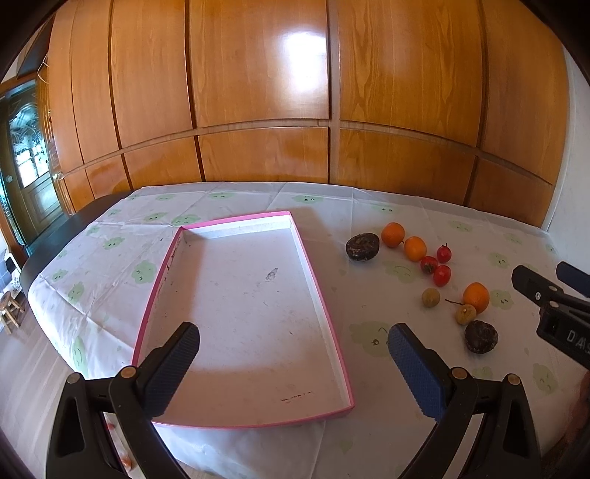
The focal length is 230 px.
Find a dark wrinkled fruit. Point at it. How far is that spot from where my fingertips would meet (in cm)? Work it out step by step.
Where the fingertips would meet: at (292, 315), depth: about 13.1 cm
Dark wrinkled fruit: at (361, 247), depth: about 30.3 cm
Forward = object depth - fingertip depth = 30.3 - 13.1 = 17.2 cm
Right of the fingertips: about 9.4 cm
Down from the fingertips: about -4.8 cm
Total distance = sqrt(forward^2 + right^2 + down^2) = sqrt(17.2^2 + 9.4^2 + (-4.8)^2) = 20.2 cm
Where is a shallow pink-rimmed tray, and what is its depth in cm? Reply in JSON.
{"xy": [267, 364], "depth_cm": 19.3}
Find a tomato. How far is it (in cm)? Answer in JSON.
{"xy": [441, 276], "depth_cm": 26.2}
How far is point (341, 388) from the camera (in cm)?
16.4
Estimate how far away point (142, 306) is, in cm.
24.9
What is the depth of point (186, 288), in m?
0.271
